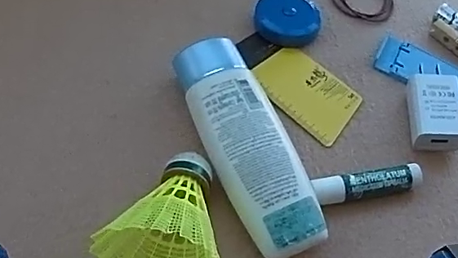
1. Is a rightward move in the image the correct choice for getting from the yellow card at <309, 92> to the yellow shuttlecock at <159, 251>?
no
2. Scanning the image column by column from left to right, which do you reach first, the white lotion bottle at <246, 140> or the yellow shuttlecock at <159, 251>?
the yellow shuttlecock
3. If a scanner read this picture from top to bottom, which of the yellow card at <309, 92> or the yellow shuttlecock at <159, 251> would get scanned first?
the yellow card
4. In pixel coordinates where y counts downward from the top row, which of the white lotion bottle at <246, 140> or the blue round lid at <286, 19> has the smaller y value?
the blue round lid
